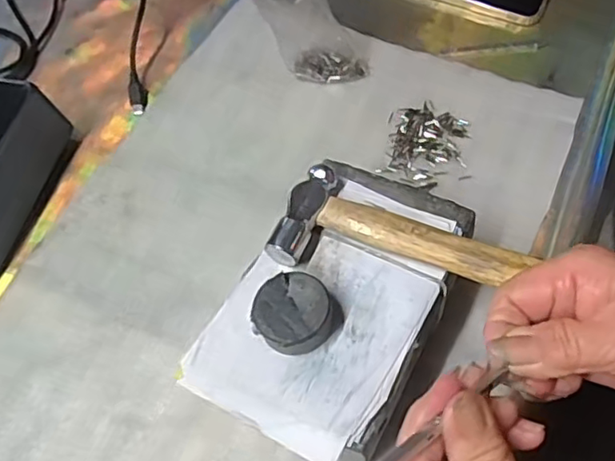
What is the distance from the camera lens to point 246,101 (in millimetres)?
478

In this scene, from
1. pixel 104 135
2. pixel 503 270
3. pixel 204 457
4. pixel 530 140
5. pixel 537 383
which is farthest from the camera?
pixel 104 135

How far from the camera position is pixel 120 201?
0.45m

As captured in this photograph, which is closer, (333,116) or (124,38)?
(333,116)

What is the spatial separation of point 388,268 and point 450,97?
186 millimetres

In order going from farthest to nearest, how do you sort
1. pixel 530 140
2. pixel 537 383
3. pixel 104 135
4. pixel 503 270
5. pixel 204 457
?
pixel 104 135
pixel 530 140
pixel 204 457
pixel 503 270
pixel 537 383

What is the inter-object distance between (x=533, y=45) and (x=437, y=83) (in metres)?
0.09

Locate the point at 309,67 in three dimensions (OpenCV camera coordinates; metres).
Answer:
(0.005, -0.126, 0.471)

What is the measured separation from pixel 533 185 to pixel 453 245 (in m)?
0.13

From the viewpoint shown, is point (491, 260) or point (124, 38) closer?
point (491, 260)

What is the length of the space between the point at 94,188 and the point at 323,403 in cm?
24.8

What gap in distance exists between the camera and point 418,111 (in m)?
0.45

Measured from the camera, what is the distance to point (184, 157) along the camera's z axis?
461 mm

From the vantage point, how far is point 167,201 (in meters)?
0.44

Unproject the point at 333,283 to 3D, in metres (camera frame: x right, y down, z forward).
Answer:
(0.016, 0.029, 0.332)

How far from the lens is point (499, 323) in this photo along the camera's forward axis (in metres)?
0.24

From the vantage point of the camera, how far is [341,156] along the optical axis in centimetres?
44.3

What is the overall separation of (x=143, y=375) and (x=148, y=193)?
12.9 centimetres

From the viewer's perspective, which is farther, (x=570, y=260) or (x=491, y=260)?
(x=491, y=260)

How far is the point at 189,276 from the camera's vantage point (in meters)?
0.41

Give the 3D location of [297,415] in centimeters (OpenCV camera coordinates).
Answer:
(-0.3, 8.9, 29.7)

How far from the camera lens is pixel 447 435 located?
213 mm

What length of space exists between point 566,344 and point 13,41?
48.6 centimetres
